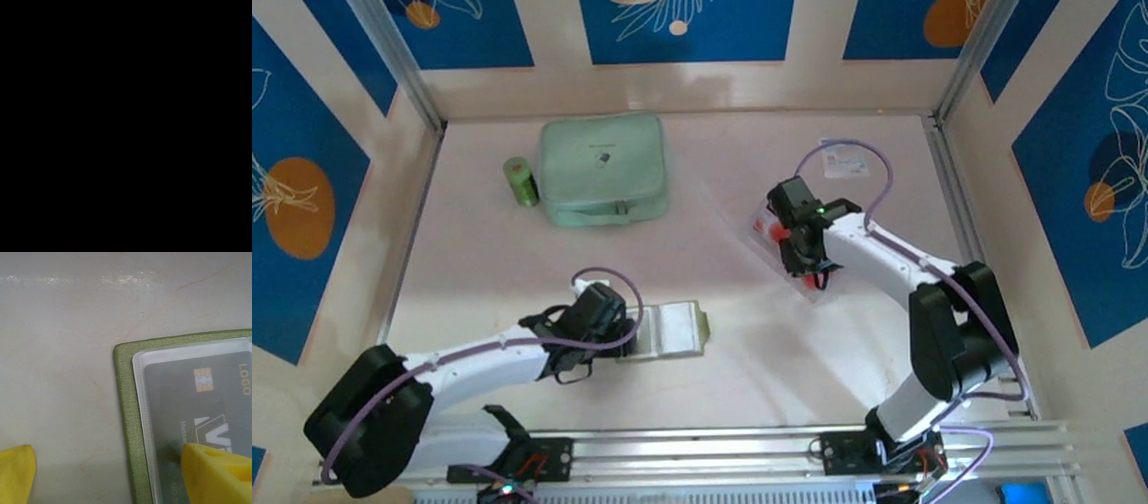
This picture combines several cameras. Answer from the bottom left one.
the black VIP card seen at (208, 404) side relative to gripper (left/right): Right
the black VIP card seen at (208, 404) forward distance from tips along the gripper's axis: 17 millimeters
